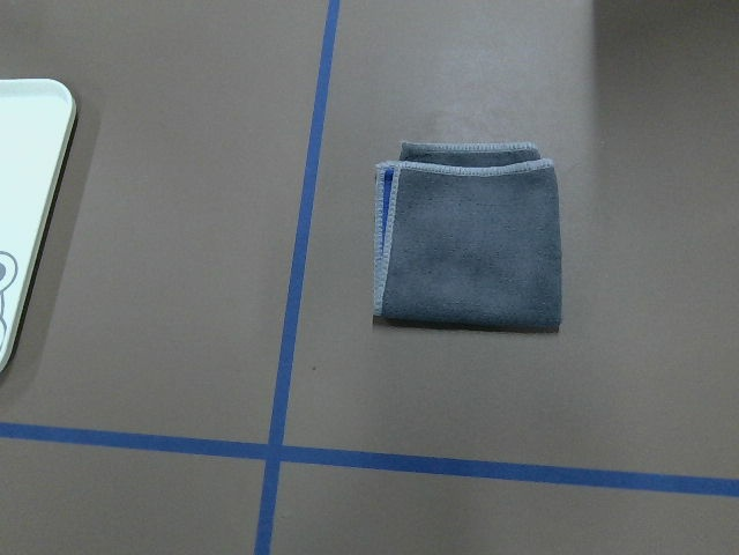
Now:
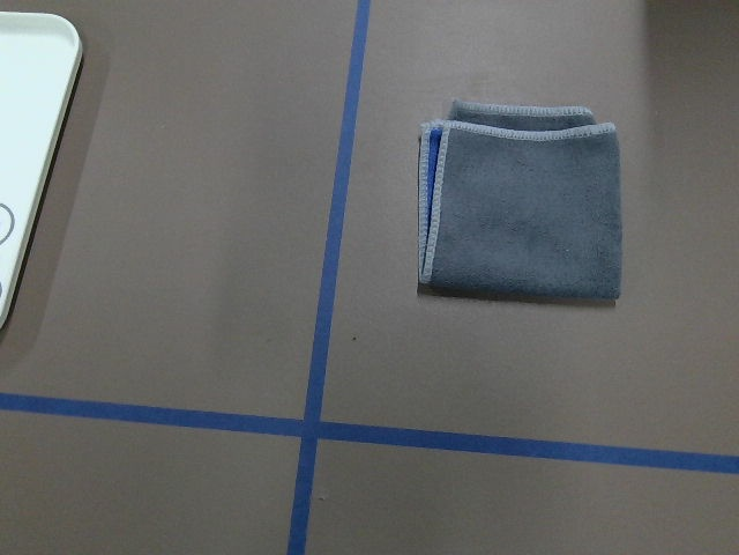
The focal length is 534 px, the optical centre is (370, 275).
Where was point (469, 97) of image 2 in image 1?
[422, 136]
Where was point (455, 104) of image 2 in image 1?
[405, 146]
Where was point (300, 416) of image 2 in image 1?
[265, 441]
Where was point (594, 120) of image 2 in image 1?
[538, 154]
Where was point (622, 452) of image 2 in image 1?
[562, 472]
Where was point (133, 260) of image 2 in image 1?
[119, 300]
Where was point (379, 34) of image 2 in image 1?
[340, 79]
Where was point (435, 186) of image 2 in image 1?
[388, 224]
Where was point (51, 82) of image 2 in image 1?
[49, 140]
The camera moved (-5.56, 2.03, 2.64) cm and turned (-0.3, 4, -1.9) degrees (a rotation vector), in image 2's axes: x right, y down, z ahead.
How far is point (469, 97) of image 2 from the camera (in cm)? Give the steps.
Same point in image 1: (422, 136)
Lens distortion: small
With the camera's turn undone = (422, 136) rotated by (0.3, -4, 1.9) degrees = (389, 135)
Parallax in x = 389 - 469 = -80 px
Pixels from centre = 389 - 370 = 19 px
Depth = (focal length · move right - pixels from centre · move ahead) / parallax = (534 · (-5.56) - 19 · 2.64) / (-80) = (-2969.04 - 50.16) / (-80) = -3019.2 / (-80) = 37.7 cm
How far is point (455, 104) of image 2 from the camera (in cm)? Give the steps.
Same point in image 1: (405, 146)
Lens distortion: small
With the camera's turn undone = (405, 146) rotated by (0.3, -4, 1.9) degrees = (372, 144)
Parallax in x = 372 - 455 = -83 px
Pixels from centre = 372 - 370 = 2 px
Depth = (focal length · move right - pixels from centre · move ahead) / parallax = (534 · (-5.56) - 2 · 2.64) / (-83) = (-2969.04 - 5.28) / (-83) = -2974.32 / (-83) = 35.8 cm
